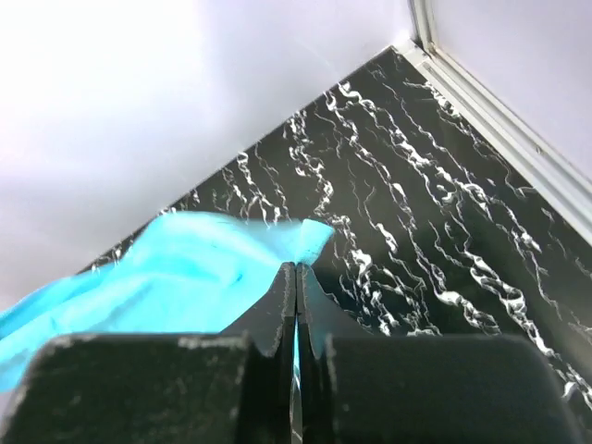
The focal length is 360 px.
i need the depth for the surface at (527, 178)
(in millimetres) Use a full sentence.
The surface at (527, 178) appears at a camera distance of 505 millimetres.
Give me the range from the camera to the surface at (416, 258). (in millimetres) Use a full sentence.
Along the camera's viewing axis, the surface at (416, 258) is 533 millimetres out.
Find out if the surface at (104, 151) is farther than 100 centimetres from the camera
No
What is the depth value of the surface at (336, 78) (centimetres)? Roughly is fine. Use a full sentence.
The surface at (336, 78) lies at roughly 72 centimetres from the camera.
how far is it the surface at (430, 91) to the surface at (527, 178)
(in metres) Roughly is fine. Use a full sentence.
The straight-line distance between the surface at (430, 91) and the surface at (527, 178) is 0.23 metres.
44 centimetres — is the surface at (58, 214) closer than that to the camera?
No
